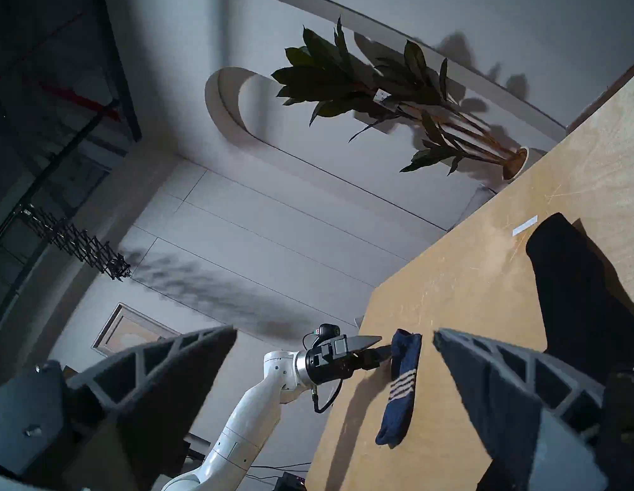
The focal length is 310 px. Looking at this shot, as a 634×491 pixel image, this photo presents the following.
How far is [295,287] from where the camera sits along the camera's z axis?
8.592ft

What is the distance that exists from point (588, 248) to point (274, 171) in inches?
99.52

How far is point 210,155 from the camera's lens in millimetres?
2766

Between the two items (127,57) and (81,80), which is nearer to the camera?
(127,57)

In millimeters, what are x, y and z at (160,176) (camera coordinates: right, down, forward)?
(-1455, -634, 2794)

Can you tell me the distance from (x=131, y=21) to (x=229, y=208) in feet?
5.299

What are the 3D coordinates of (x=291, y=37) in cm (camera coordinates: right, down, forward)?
(-14.2, -112.1, 155.7)

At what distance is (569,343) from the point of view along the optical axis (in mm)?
218

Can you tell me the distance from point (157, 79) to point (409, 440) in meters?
2.744

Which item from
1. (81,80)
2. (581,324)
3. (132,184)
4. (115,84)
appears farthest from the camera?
(81,80)

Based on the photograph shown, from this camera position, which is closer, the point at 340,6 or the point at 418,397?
the point at 418,397

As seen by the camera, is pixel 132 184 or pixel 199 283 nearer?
pixel 199 283

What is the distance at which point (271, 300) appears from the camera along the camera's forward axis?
2.539 metres

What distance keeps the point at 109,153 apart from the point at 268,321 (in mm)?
3321

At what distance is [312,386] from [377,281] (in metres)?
2.246

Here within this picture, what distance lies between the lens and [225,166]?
9.230ft

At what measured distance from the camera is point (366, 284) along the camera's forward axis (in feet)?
9.028

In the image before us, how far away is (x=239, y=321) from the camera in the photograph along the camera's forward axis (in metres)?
2.425

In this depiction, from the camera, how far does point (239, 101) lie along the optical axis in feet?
7.712

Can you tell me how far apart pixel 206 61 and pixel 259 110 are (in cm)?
55.0

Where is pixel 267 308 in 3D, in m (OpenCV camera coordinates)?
(-0.406, 0.513, 2.508)

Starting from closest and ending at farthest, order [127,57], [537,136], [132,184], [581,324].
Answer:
[581,324] → [537,136] → [127,57] → [132,184]

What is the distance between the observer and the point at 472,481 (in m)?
0.254
